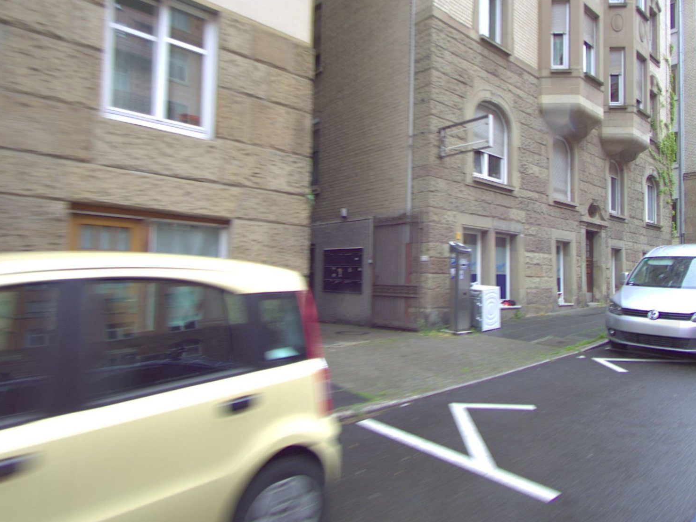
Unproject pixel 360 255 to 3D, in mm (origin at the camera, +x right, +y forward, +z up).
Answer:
(307, 11015, 135)

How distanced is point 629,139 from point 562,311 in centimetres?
641

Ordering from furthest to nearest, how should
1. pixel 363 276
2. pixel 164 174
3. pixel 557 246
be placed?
pixel 557 246 > pixel 363 276 > pixel 164 174

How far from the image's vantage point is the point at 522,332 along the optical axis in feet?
29.6

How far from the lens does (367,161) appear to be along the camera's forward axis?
1105 centimetres

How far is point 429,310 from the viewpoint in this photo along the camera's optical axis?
30.7ft

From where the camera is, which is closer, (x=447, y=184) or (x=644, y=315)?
(x=644, y=315)

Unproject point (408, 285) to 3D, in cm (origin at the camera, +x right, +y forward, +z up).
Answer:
(128, 976, -49)

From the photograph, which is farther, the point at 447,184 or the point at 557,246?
the point at 557,246

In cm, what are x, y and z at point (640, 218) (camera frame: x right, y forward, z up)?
(1060, 1660, 148)

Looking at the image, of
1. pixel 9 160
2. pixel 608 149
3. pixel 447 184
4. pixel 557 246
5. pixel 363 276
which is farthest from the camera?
pixel 608 149

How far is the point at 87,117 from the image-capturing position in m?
5.59

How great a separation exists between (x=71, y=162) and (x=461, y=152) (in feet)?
23.8

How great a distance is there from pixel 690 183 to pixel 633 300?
63.8ft

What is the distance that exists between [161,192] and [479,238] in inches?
289

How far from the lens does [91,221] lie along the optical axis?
579 centimetres

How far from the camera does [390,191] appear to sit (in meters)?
10.4

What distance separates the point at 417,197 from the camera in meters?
9.72

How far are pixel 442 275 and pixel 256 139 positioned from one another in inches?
183

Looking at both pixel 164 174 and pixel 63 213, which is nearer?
pixel 63 213

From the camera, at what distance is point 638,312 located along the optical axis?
281 inches

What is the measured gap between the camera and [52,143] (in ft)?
17.6

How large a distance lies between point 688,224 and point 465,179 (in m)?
18.3
